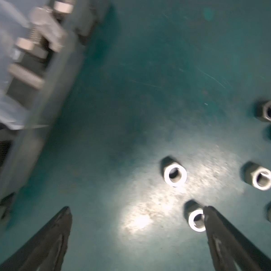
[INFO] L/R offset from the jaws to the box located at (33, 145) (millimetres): left: 100
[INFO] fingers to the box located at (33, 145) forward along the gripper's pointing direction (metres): 0.067
